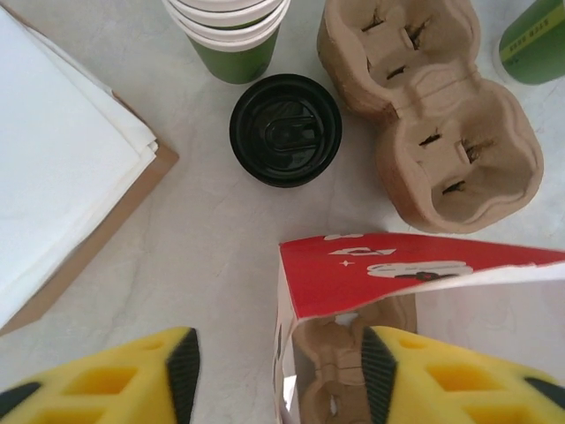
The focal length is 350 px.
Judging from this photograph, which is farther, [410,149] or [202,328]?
[202,328]

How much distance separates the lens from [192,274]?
1.081 ft

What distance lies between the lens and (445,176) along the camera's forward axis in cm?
29.3

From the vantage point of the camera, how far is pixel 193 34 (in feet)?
0.738

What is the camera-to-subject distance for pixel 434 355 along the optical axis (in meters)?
0.070

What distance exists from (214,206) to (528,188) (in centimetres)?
25.8

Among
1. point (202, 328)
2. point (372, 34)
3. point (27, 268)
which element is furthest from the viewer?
point (202, 328)

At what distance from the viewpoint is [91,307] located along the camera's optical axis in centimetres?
32.5

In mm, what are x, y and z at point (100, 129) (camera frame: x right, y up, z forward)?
(-138, 65, 268)

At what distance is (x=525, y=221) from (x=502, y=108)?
146 millimetres

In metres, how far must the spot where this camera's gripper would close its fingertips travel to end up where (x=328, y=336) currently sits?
0.224

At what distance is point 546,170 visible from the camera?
0.346 metres

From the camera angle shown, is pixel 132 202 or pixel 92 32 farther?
pixel 92 32

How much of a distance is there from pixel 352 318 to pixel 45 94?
1.033 feet

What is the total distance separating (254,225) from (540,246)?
0.941 ft

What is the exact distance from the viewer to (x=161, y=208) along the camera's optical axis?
330mm

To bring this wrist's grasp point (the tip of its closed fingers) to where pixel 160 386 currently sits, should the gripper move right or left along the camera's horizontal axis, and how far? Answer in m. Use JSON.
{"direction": "left", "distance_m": 0.023}

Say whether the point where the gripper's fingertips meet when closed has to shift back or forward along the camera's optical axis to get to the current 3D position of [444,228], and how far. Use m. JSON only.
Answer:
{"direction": "forward", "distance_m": 0.159}

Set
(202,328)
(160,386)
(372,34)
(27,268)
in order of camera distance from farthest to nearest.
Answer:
(202,328)
(372,34)
(27,268)
(160,386)

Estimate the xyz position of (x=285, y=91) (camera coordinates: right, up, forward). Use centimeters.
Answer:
(0.7, 9.9, 28.3)

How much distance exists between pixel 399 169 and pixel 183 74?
22.2cm

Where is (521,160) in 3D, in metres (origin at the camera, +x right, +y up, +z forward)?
(0.185, 0.040, 0.261)

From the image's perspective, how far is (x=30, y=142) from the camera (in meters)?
0.266

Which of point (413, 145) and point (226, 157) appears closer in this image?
point (413, 145)

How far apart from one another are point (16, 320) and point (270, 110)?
0.268m

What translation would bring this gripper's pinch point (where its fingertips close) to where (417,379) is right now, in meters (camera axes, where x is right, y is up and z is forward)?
(0.024, 0.005, -0.031)

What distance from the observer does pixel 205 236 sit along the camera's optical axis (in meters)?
0.331
